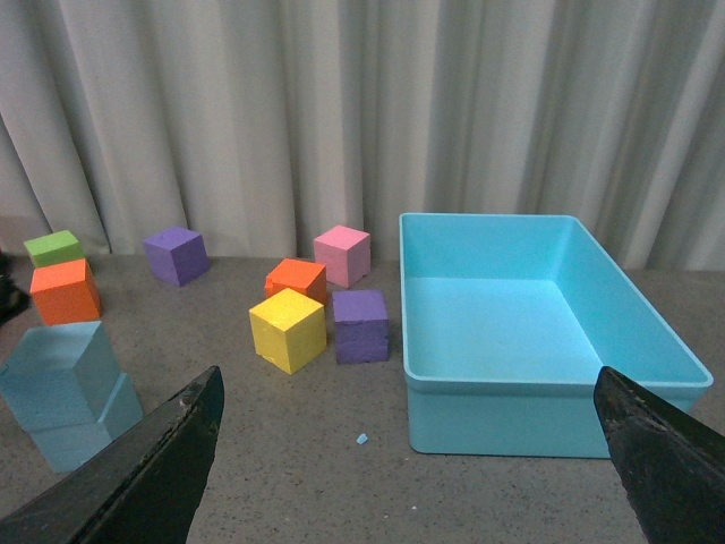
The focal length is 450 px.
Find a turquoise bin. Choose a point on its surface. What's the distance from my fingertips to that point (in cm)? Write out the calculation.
Where the fingertips would meet: at (398, 378), depth ≈ 10.0 cm
Turquoise bin: at (519, 306), depth ≈ 60.1 cm
Forward = object depth − fingertip depth = 60.1 − 10.0 = 50.1 cm
Right of the fingertips ≈ 20.0 cm
Down from the fingertips ≈ 1.6 cm
Straight-line distance = √(forward² + right² + down²) = √(50.1² + 20.0² + 1.6²) = 54.0 cm
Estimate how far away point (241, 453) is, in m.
0.408
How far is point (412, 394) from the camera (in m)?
0.362
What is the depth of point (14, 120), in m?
0.612
